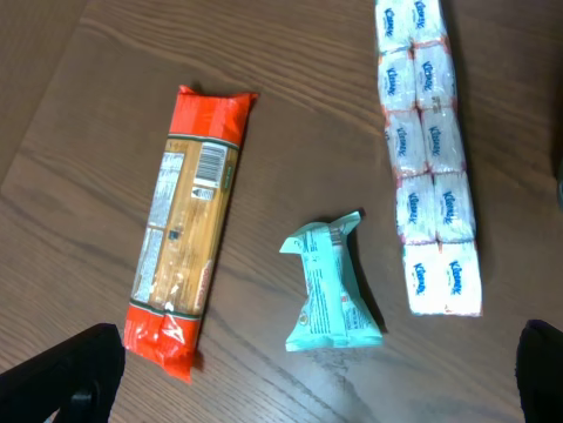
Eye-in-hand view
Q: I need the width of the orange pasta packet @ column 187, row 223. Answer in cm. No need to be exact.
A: 8 centimetres
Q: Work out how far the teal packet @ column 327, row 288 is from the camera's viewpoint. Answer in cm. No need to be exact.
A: 33 centimetres
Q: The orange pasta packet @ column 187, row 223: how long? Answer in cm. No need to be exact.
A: 28 centimetres
